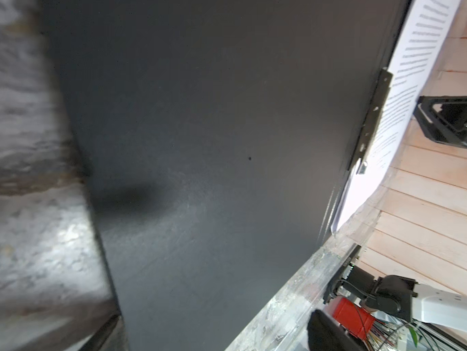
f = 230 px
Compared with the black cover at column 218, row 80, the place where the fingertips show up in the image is lower.
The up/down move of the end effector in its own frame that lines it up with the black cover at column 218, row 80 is 0.08 m up.
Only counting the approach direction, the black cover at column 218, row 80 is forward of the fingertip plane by 0.03 m.
